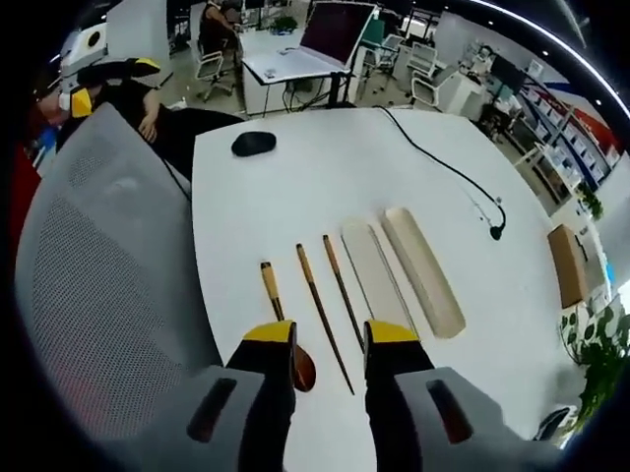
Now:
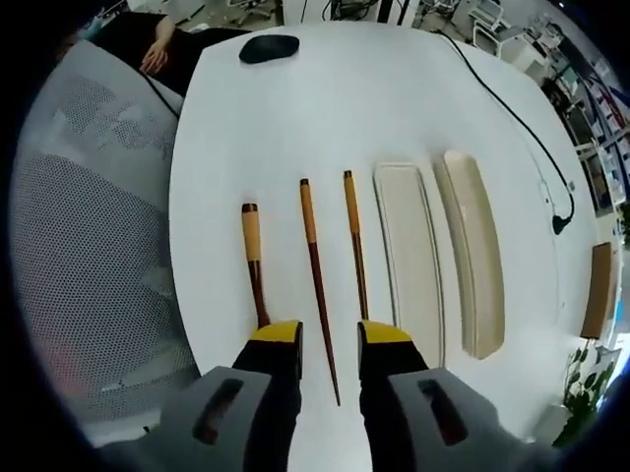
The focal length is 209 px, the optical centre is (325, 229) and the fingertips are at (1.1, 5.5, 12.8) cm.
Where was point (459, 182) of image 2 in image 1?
[399, 228]
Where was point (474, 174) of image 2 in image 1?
[410, 220]
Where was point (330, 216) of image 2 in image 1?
[319, 265]
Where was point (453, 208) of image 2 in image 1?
[398, 246]
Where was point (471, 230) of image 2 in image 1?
[414, 257]
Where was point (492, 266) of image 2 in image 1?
[438, 277]
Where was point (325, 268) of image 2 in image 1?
[322, 297]
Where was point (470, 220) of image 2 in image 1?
[412, 250]
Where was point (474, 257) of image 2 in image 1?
[421, 274]
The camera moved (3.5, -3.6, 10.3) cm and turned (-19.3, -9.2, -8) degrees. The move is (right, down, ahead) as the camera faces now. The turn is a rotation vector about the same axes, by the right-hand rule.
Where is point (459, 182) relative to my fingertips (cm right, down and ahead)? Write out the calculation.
Same point in image 1: (399, 228)
Lens distortion: too large to triangulate
Depth by eye ~ 19.6 cm
Right of the camera ~ 15.1 cm
Down from the camera ~ -5.4 cm
From the fingertips = (right, down, depth) - fingertips = (15.1, -5.4, 19.6) - (1.1, 5.5, 12.8) = (14.0, -10.9, 6.8) cm
Would the fingertips close on that exact spot? no
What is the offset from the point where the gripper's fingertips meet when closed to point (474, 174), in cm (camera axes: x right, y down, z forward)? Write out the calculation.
Same point in image 1: (410, 220)
Lens distortion: too large to triangulate
Depth by eye ~ 19.2 cm
Right of the camera ~ 17.5 cm
Down from the camera ~ -6.5 cm
From the fingertips = (right, down, depth) - fingertips = (17.5, -6.5, 19.2) - (1.1, 5.5, 12.8) = (16.4, -12.0, 6.4) cm
Would the fingertips close on that exact spot? no
